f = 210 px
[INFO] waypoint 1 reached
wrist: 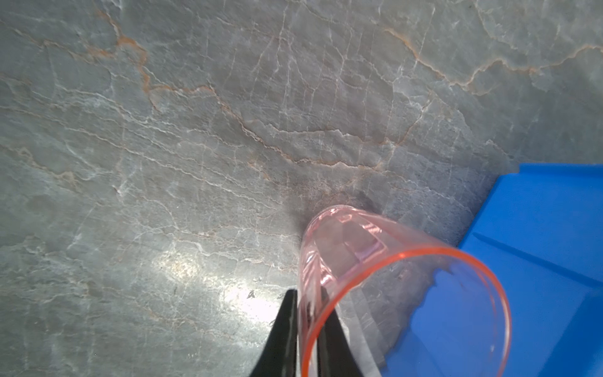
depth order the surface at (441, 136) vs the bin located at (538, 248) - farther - the surface at (441, 136)
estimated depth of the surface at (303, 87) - 14.6 centimetres
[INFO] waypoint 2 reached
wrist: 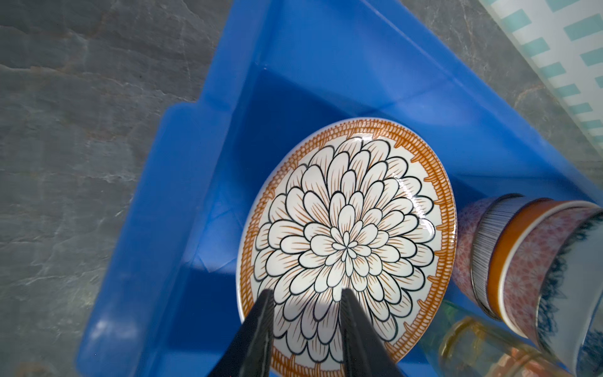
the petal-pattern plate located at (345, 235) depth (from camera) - 19.5 centimetres
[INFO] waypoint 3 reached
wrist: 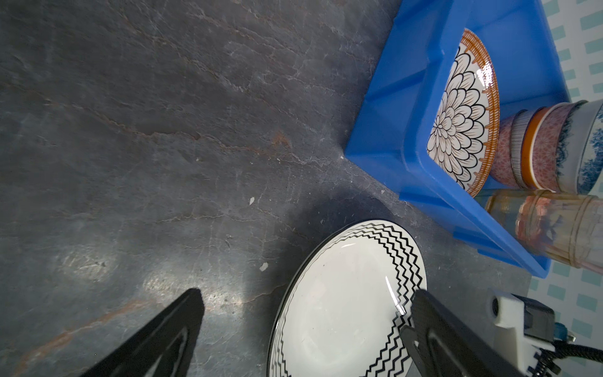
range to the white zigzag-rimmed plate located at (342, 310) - 22.8 centimetres
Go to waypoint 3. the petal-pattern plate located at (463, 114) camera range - 32.3 centimetres
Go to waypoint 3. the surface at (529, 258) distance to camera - 26.4 centimetres
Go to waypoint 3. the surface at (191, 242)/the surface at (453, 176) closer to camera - the surface at (191, 242)
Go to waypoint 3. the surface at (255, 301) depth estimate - 19.4 centimetres
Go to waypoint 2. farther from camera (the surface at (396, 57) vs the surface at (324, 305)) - the surface at (324, 305)
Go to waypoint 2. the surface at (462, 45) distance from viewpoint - 25.0 centimetres
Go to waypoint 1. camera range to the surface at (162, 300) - 14.7 centimetres
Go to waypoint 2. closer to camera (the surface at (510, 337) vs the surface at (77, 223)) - the surface at (77, 223)
